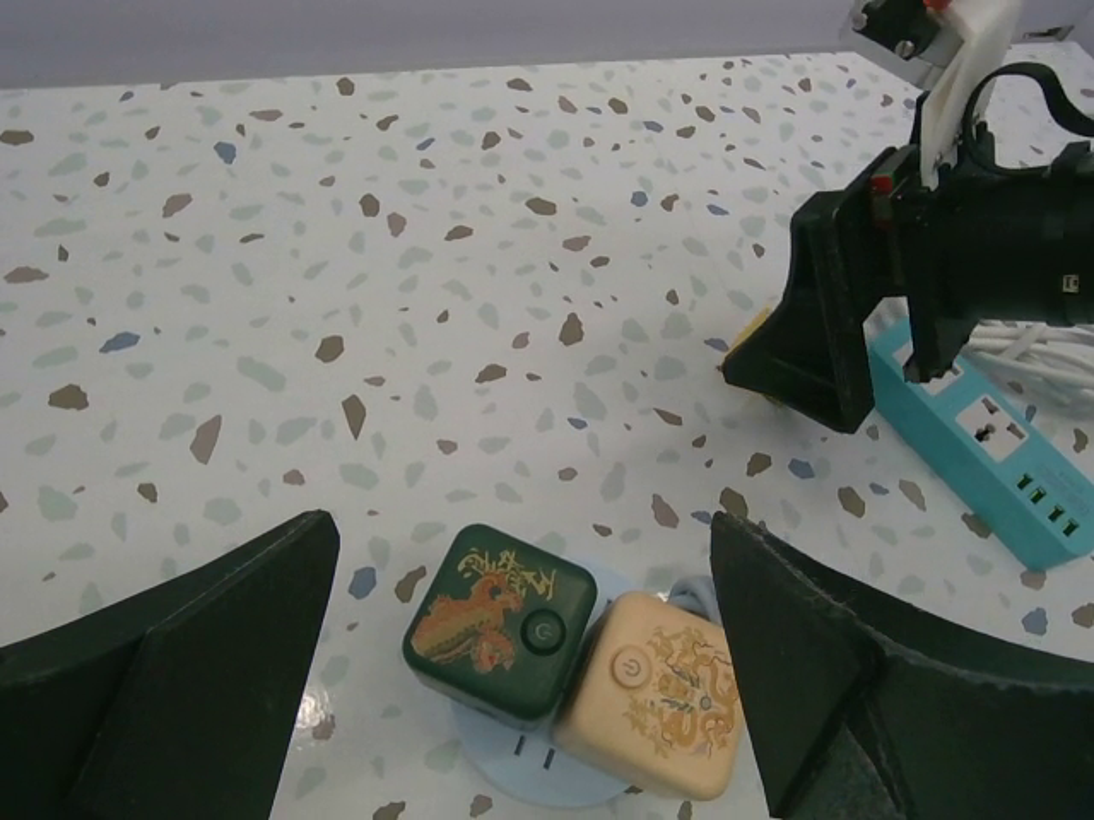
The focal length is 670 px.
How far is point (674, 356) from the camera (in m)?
0.41
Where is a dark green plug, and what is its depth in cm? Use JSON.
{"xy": [501, 619], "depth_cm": 23.1}
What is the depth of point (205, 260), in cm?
39.0
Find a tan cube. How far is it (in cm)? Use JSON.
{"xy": [672, 694], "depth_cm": 22.6}
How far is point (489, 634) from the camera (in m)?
0.23
